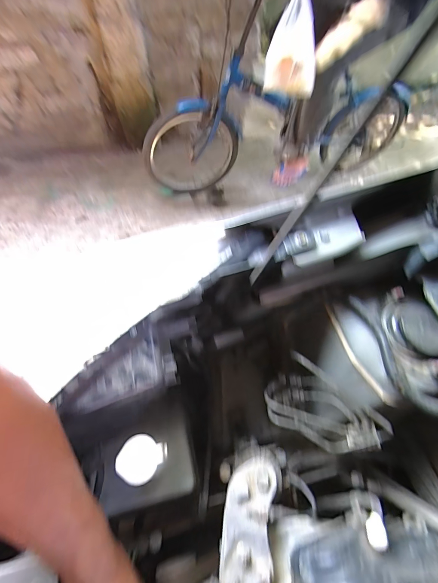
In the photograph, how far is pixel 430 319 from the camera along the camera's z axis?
0.382 m

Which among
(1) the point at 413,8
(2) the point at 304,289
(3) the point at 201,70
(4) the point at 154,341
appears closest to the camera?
(4) the point at 154,341

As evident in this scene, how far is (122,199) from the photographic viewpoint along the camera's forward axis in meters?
1.626

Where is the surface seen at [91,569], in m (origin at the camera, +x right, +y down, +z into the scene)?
(-0.124, 0.271, 0.290)

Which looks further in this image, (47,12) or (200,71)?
(200,71)

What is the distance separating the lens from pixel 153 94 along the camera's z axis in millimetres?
1586

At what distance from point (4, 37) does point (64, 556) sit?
194.2cm

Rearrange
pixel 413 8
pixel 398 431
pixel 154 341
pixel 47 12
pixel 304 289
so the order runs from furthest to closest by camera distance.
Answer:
pixel 47 12 → pixel 413 8 → pixel 398 431 → pixel 304 289 → pixel 154 341

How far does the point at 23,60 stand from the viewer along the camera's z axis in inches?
54.97

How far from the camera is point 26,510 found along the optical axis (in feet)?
0.831

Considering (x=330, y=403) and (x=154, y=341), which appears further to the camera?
(x=330, y=403)

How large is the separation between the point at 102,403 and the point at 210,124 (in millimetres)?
1336

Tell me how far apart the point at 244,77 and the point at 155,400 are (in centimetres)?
127.1

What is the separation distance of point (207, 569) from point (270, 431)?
0.688 ft

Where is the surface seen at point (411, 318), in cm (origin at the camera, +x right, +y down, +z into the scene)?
(26.3, 3.7, 38.9)

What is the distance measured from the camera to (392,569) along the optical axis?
0.325m

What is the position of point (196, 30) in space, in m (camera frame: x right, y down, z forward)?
(-0.117, -1.349, 1.450)

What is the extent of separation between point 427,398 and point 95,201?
1.668m

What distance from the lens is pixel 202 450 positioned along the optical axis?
50.5cm

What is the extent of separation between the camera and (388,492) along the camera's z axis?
0.513 meters

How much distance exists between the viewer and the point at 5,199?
5.216 ft

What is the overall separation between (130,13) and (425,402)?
5.586 ft

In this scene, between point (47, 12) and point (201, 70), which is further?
point (201, 70)
